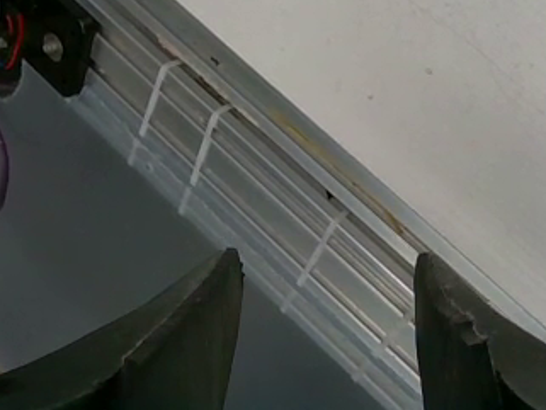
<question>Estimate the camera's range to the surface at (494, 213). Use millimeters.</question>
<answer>approximately 323 mm</answer>
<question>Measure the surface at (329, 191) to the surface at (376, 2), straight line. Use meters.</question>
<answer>approximately 0.117 m</answer>
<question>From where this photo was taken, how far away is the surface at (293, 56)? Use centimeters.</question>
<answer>approximately 36.4 cm</answer>
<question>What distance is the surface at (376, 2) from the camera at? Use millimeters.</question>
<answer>approximately 319 mm</answer>
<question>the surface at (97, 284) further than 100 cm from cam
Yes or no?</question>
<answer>no</answer>
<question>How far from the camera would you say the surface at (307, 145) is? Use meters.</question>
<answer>approximately 0.387 m</answer>
